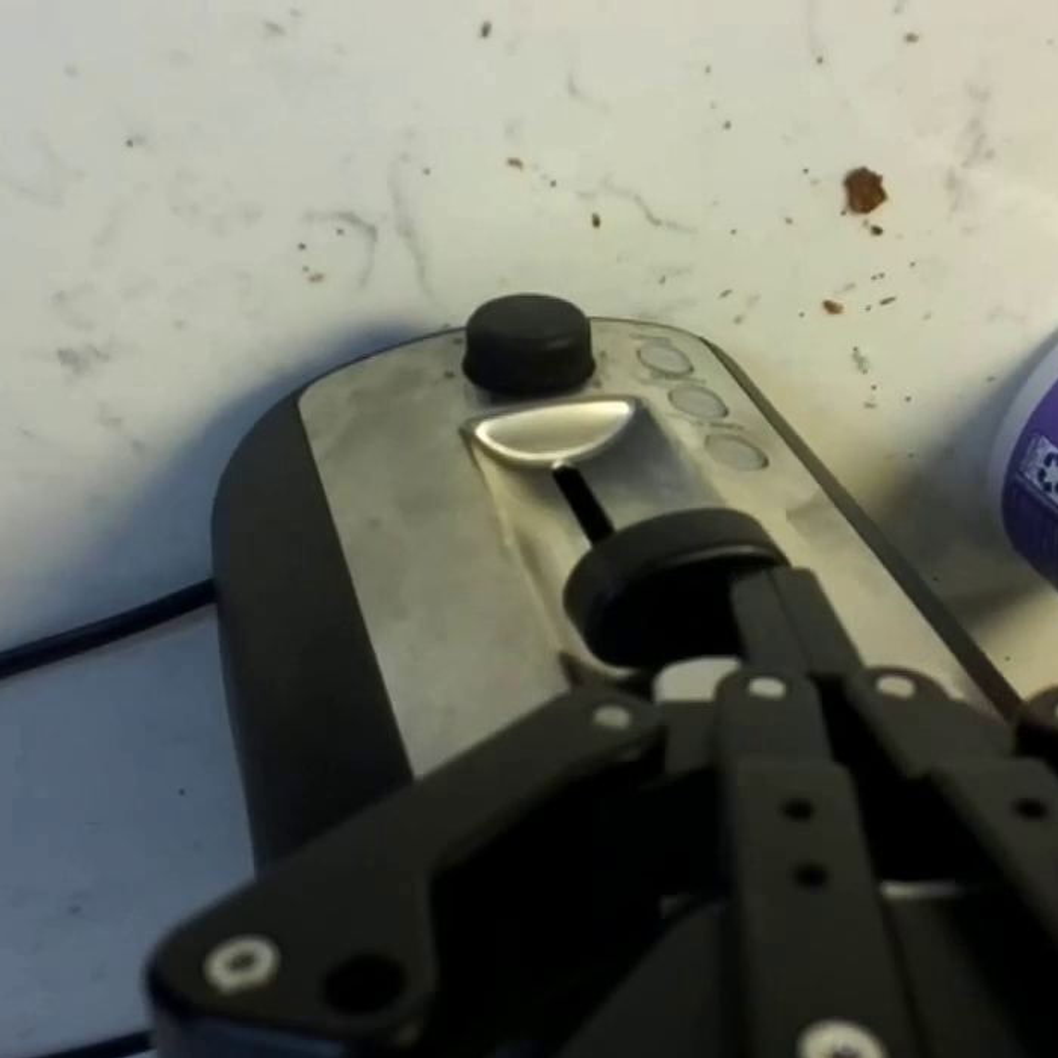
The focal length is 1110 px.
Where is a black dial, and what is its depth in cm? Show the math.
Location: (528, 345)
Edges: (464, 353), (591, 339)
Apparent size = sqrt((591 - 464)**2 + (353 - 339)**2) = 128 px
True size ~ 2.7 cm
Distance from the camera = focal length * true size / apparent size = 1110 * 2.7 / 128 = 23.4 cm
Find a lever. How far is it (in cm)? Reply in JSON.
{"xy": [668, 561], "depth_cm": 17.4}
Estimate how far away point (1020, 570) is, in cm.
40.5
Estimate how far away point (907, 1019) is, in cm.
7.3
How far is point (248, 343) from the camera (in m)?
0.263
